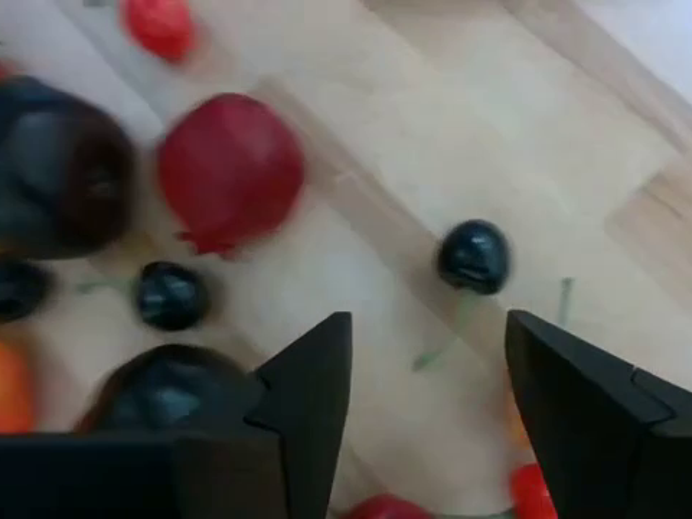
<question>Which one, the dark red fruit at (231, 172) or the small dark cherry at (472, 257), is not the leftmost of the two?</question>
<answer>The small dark cherry.</answer>
<question>After a horizontal flip of the picture, would the dark red fruit at (231, 172) sit further to the right or left than the small dark cherry at (472, 257)?</question>
<answer>Right.</answer>
